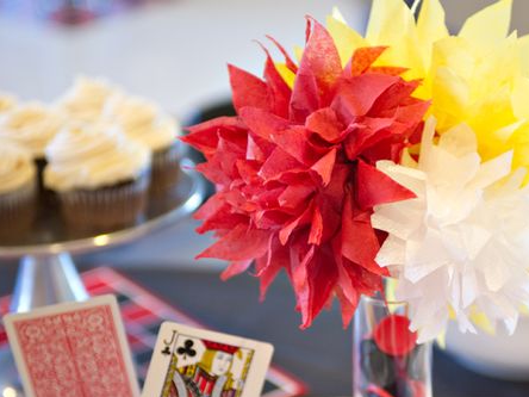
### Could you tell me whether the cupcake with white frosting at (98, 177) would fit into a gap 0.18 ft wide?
no

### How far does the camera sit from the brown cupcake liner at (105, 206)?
4.0 ft

